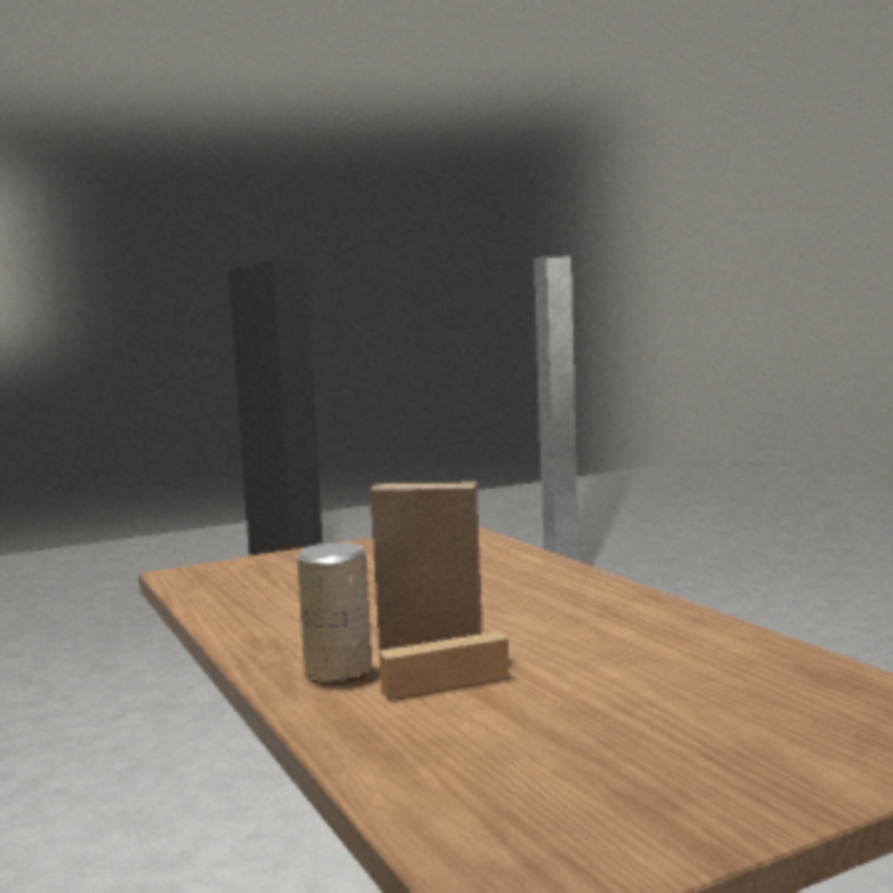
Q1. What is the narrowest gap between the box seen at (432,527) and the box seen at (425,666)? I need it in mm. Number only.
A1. 26

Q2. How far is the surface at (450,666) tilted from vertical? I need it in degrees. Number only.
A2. 0

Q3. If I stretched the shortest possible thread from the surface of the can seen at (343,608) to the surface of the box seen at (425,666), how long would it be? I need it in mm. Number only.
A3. 39

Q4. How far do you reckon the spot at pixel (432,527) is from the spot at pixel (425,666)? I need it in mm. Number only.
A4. 135

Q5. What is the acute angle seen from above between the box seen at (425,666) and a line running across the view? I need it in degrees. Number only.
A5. 20

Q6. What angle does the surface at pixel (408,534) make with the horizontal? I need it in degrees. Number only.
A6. 90

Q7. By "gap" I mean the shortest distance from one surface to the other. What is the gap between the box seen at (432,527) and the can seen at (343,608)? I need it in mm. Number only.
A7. 11

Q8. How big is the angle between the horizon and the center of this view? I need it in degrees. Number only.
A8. 8

